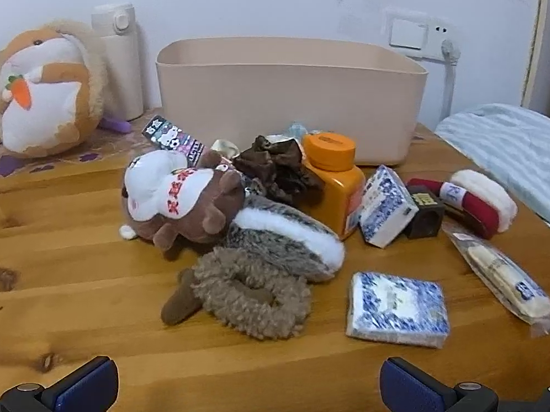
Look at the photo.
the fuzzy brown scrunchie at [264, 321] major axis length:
77 millimetres
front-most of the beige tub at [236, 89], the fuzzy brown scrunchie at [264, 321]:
The fuzzy brown scrunchie
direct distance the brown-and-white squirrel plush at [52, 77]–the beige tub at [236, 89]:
231 millimetres
